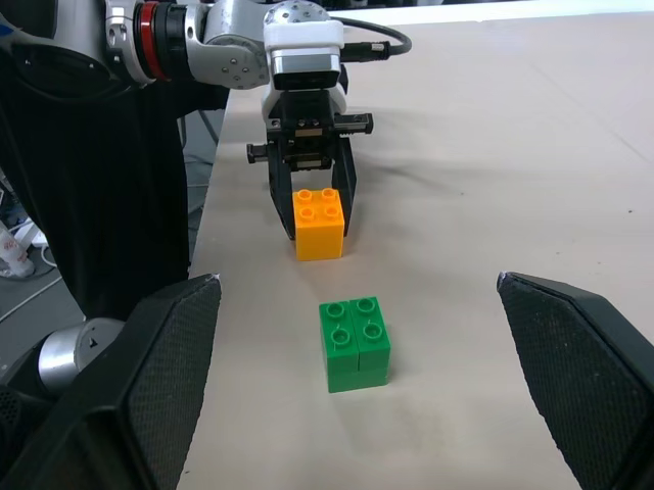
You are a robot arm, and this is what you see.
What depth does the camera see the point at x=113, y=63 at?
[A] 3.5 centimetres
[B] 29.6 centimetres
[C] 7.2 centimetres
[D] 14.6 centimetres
B
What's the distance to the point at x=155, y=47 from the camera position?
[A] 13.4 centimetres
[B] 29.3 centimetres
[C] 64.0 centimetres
B
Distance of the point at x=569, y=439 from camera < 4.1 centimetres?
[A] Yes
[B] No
B
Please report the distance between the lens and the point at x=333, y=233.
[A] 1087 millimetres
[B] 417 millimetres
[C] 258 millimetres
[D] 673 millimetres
C
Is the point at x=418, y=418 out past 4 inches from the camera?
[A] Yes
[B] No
A
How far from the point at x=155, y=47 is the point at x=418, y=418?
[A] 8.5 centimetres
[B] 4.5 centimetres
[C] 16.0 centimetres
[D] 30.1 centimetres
D
